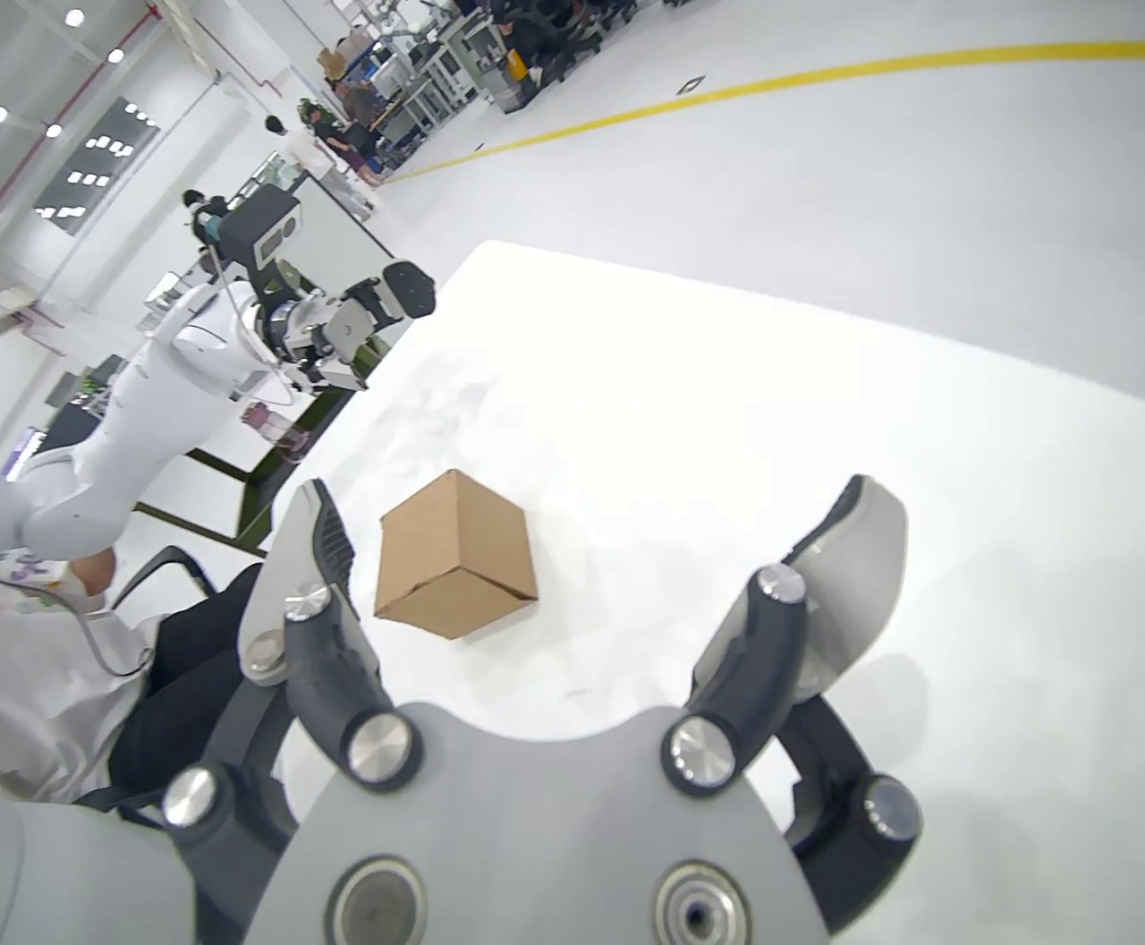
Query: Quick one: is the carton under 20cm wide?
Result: yes
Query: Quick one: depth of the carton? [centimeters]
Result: 26.6cm
